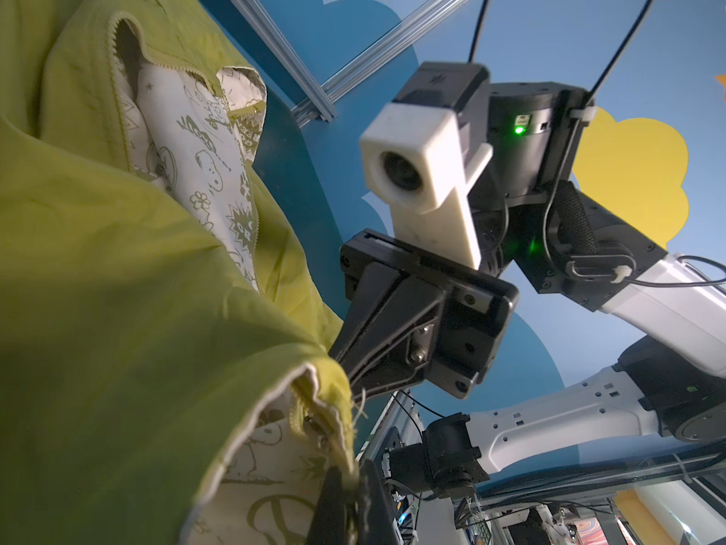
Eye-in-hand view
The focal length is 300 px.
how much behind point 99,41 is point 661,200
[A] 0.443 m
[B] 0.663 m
A
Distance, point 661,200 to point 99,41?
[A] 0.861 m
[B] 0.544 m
A
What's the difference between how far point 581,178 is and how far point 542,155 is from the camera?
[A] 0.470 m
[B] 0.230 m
A
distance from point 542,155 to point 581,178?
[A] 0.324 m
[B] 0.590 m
B
